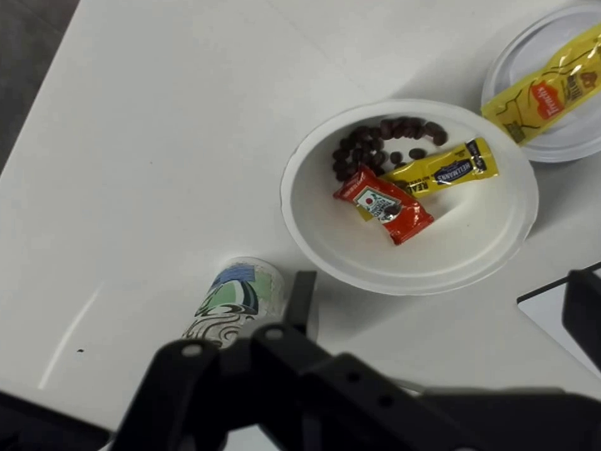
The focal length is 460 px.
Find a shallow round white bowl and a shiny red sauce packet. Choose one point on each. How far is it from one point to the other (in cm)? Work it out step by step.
Shallow round white bowl: at (474, 239), depth: about 32.1 cm
Shiny red sauce packet: at (389, 204), depth: about 32.1 cm
Difference in the image plane: about 6.4 cm
Depth difference = 32.1 - 32.1 = 0.0 cm
Distance = sqrt(difference in the image plane^2 + depth difference^2) = sqrt(6.4^2 + 0.0^2) = 6.4 cm
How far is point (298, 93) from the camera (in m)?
0.292
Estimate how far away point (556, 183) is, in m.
0.321
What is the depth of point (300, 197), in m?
0.297
